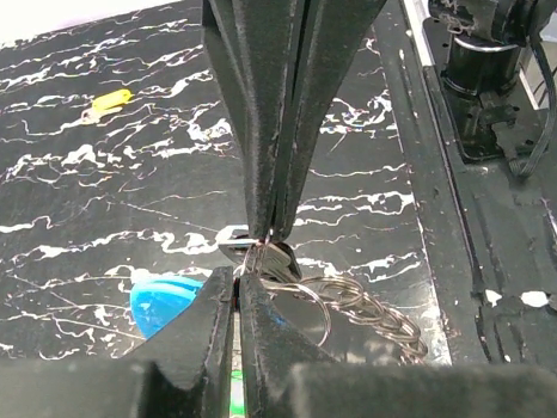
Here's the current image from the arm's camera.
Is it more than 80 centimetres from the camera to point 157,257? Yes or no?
No
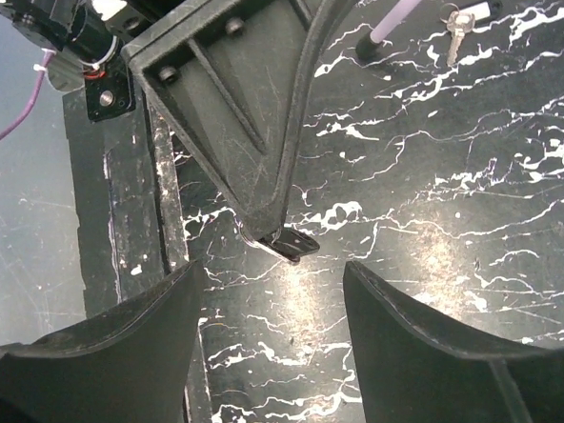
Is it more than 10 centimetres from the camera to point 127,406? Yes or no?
No
